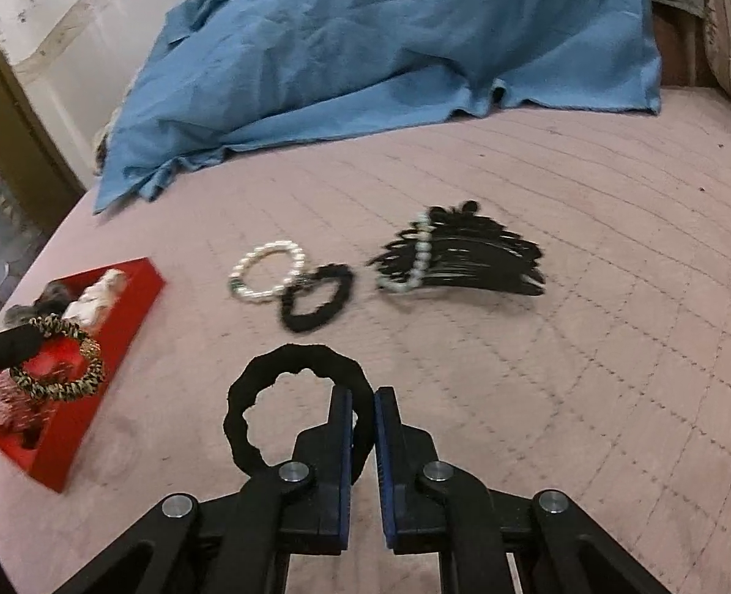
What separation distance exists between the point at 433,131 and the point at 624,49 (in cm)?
28.8

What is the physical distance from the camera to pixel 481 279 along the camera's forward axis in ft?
0.71

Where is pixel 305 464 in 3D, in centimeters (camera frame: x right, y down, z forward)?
(-1.4, 3.8, 8.0)

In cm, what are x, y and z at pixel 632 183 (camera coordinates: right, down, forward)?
(21.9, -9.2, 24.1)

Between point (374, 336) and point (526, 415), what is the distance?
101 millimetres

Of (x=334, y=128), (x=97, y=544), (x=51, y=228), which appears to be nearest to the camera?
(x=97, y=544)

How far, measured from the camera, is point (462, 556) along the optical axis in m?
0.05

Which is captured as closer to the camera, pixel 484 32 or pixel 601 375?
pixel 601 375

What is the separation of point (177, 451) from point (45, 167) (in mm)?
1308

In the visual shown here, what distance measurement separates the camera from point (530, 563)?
0.184 feet

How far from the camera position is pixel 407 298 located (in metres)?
0.24

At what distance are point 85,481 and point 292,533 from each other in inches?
9.75

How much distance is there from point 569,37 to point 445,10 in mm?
168

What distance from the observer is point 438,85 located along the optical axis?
0.43 metres

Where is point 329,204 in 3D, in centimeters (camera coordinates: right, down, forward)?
(-3.3, -8.6, 34.2)

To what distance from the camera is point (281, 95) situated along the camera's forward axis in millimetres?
480

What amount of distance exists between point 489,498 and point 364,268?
0.21 metres

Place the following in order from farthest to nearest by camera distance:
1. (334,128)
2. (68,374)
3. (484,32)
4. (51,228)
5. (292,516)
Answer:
(51,228)
(334,128)
(484,32)
(68,374)
(292,516)

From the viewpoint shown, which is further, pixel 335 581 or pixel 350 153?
pixel 350 153

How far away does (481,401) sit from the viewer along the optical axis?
0.17 m

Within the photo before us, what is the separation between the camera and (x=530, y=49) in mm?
380

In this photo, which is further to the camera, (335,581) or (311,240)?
(311,240)

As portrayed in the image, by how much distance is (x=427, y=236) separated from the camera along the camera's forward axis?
0.688 ft
